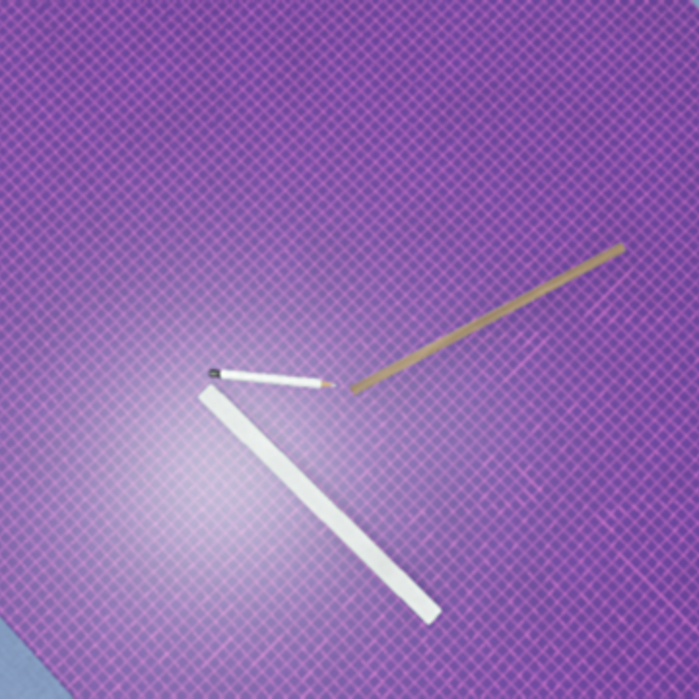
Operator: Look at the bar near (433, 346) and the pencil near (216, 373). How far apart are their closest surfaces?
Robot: about 0.013 m
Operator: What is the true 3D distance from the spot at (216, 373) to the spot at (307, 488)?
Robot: about 0.140 m
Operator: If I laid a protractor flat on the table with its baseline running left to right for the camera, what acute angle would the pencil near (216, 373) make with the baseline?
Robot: about 5°
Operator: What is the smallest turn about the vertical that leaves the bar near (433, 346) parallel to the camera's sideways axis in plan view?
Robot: about 28°
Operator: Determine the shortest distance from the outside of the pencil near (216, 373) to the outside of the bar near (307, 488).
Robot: about 0.008 m
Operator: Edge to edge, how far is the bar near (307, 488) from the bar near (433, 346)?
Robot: about 0.088 m
